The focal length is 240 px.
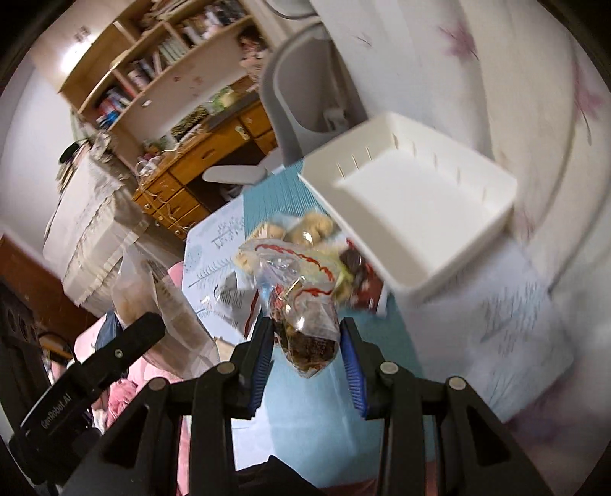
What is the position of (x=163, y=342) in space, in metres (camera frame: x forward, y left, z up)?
(0.123, 0.091, -0.051)

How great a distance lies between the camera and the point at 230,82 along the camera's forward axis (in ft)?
3.828

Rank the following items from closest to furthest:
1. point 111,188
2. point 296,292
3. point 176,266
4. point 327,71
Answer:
1. point 296,292
2. point 327,71
3. point 176,266
4. point 111,188

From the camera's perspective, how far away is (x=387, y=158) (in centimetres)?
45.0

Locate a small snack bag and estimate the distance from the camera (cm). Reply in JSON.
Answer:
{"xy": [306, 336], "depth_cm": 11.4}

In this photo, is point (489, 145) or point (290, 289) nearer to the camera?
point (290, 289)

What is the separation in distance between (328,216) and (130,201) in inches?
59.09

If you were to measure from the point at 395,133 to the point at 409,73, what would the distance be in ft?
0.479

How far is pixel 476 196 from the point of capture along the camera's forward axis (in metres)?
0.316

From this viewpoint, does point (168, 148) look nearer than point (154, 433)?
No

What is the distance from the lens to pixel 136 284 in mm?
118

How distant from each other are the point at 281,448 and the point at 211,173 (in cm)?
72.9

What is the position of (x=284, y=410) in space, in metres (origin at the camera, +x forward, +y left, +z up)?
(0.296, 0.033, -0.218)

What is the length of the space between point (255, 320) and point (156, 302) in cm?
27.0

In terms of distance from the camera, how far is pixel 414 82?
0.991ft

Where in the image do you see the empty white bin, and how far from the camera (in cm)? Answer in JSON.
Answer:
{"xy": [412, 213], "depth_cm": 36.3}

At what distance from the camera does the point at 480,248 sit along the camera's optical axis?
261 mm

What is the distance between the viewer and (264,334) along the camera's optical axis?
10.4 centimetres

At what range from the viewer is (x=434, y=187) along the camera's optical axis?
0.366 metres
